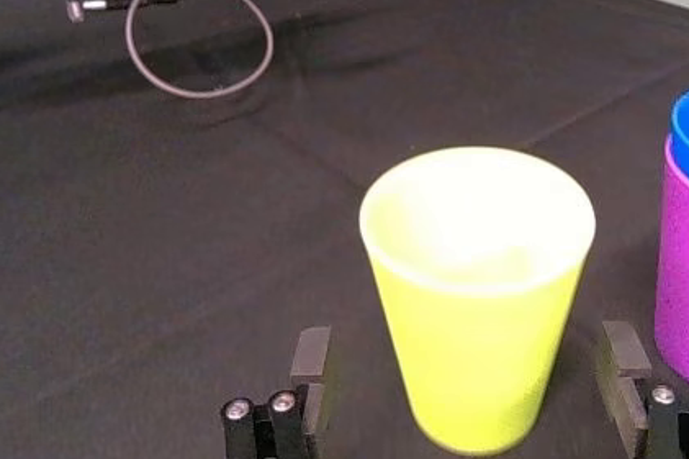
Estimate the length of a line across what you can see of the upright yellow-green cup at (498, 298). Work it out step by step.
True size: about 9.2 cm
Endpoints: (456, 148), (534, 424)
Size in the image = sqrt((534 - 456)^2 + (424 - 148)^2) = 287 px
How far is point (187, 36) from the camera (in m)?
0.507
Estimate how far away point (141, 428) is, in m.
0.218
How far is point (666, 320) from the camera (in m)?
0.223
